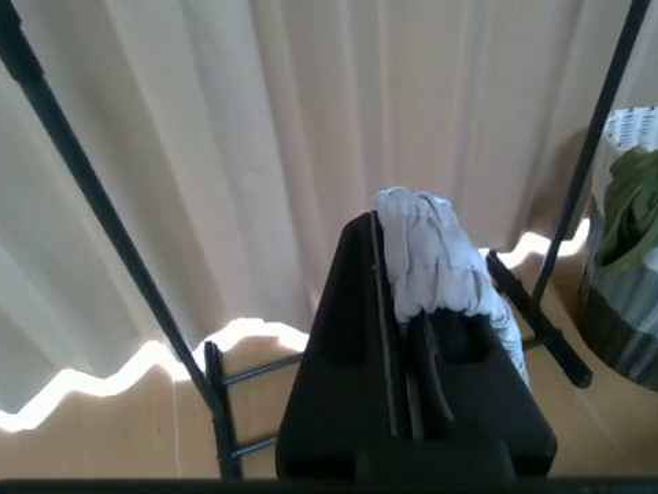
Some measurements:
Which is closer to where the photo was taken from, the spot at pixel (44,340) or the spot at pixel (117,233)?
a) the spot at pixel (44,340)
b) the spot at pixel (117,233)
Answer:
b
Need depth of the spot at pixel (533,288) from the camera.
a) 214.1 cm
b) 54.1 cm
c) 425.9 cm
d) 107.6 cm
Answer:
d
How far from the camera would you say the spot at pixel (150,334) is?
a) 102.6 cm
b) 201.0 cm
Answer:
a
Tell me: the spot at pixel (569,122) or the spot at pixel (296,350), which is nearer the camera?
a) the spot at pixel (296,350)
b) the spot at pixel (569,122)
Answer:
b
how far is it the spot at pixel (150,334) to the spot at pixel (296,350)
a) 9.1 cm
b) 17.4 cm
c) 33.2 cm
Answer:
c
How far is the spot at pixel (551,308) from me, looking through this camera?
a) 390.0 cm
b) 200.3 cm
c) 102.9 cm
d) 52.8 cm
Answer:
c
